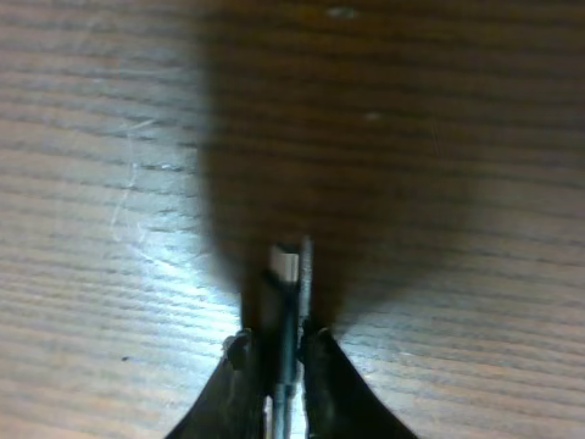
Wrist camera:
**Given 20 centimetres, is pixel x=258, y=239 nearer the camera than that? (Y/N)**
Y.

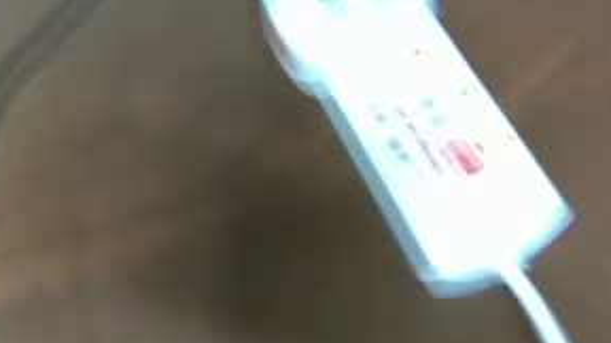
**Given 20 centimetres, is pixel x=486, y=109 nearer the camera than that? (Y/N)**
N.

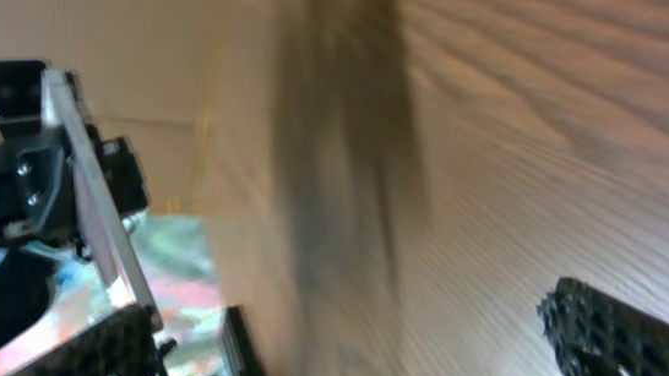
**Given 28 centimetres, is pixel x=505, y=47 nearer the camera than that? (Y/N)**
Y.

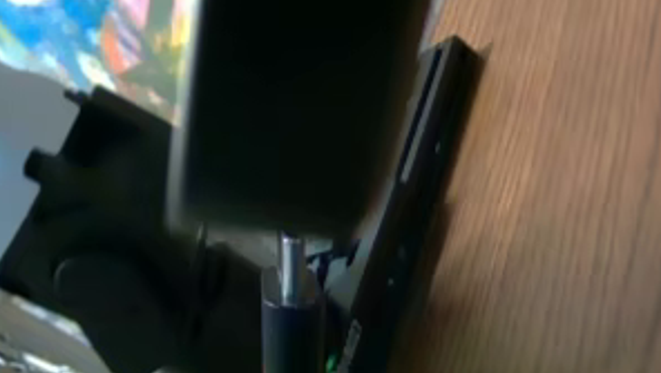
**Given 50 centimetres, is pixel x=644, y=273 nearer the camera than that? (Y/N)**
Y.

